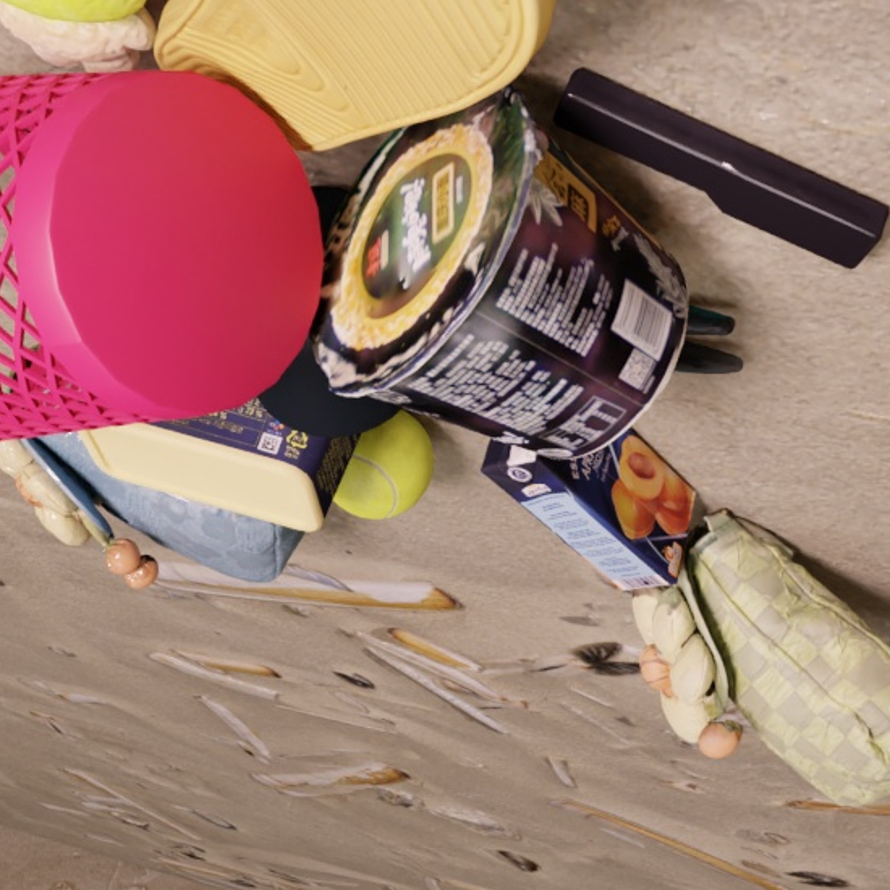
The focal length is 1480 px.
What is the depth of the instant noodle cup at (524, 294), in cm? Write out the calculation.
Opposite edges: (323, 285), (687, 287)
Actual size ≈ 14.9 cm
Size in pixels = √((687 − 323)² + (287 − 285)²) = 364 px
Distance from the camera = focal length × actual size ÷ size in pixels = 1480 × 14.9 ÷ 364 = 60.6 cm
